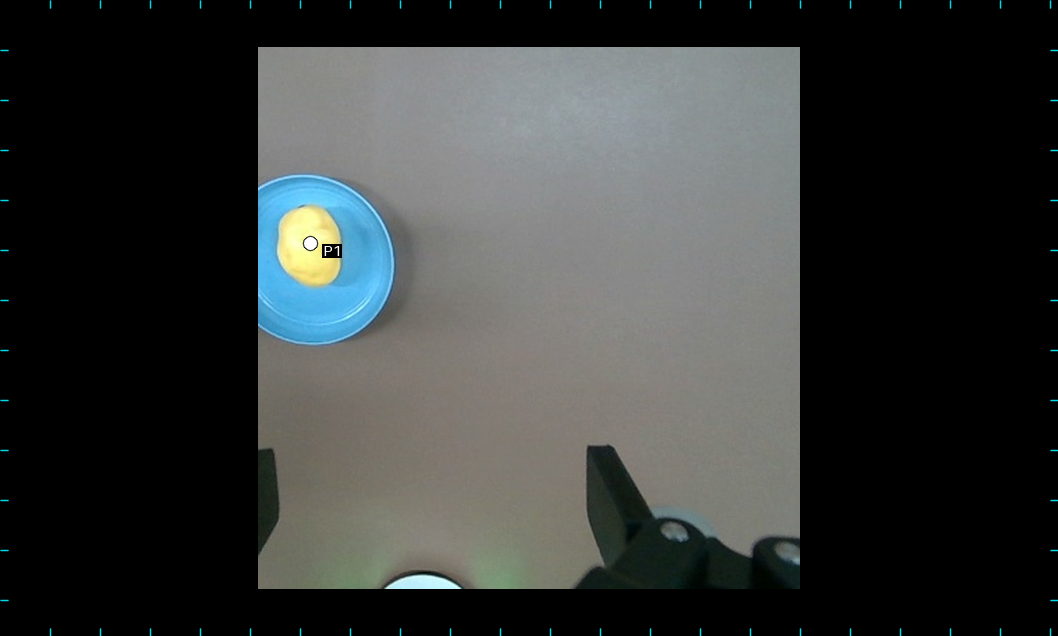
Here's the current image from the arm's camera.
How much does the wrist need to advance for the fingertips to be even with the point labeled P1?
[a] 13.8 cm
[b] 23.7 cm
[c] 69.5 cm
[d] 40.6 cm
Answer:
[d] 40.6 cm
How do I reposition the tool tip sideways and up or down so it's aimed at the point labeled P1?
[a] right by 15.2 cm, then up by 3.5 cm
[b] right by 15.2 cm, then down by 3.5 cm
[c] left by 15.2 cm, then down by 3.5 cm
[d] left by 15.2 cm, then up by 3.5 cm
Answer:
[d] left by 15.2 cm, then up by 3.5 cm
